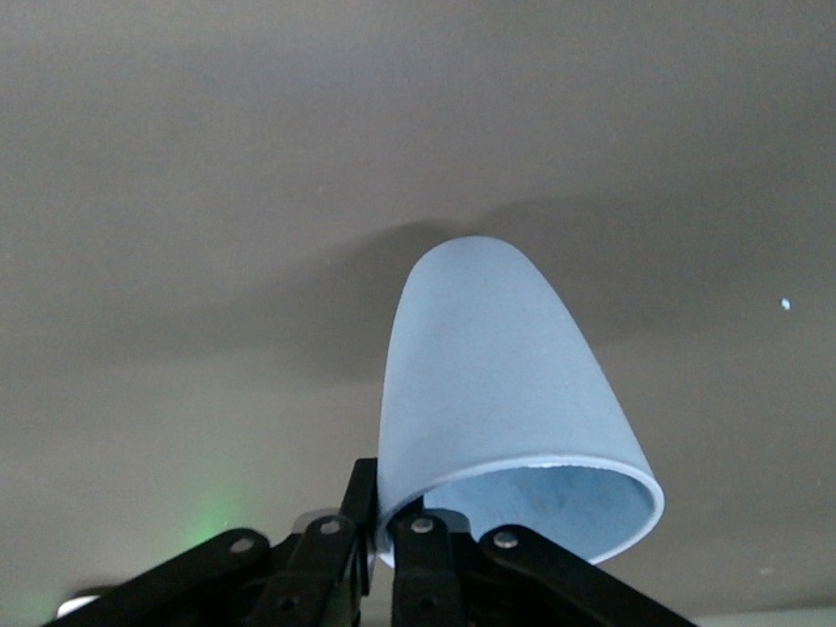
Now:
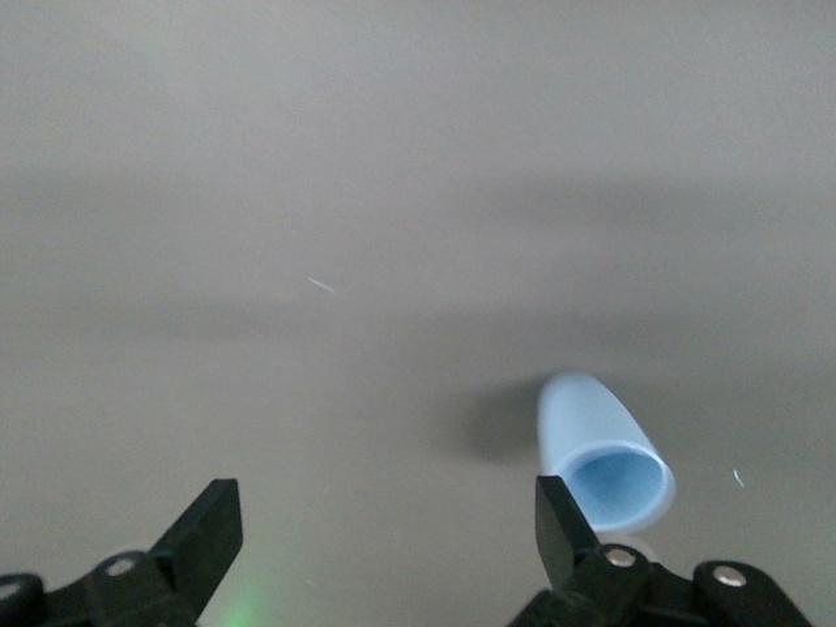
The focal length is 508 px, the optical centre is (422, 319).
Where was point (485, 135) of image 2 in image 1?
out of view
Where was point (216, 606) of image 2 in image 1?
[136, 558]
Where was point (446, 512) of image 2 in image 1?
[336, 430]
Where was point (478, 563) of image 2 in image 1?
hidden
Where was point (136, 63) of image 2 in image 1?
out of view
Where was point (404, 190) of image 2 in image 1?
out of view
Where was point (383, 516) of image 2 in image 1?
[256, 448]
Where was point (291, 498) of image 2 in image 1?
[127, 447]
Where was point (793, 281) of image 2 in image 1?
out of view
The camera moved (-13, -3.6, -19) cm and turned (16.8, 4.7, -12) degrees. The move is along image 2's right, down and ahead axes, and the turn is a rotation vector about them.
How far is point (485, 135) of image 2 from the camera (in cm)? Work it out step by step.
Match in image 1: out of view, so can't triangulate
Depth ≈ 33.5 cm
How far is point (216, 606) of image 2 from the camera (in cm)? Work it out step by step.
Match in image 1: (136, 558)
Lens distortion: small
Corrected for the turn = (136, 558) rotated by (-16.8, -4.7, 12) degrees = (-62, 704)
Shift in x = -62 - 216 = -278 px
Pixels from centre = -62 - 422 = -484 px
Depth = (focal length × move right - pixels from centre × move ahead) / shift = (508 × (-13) - (-484) × (-19)) / (-278) = (-6604 - 9196) / (-278) = -15800 / (-278) = 56.8 cm
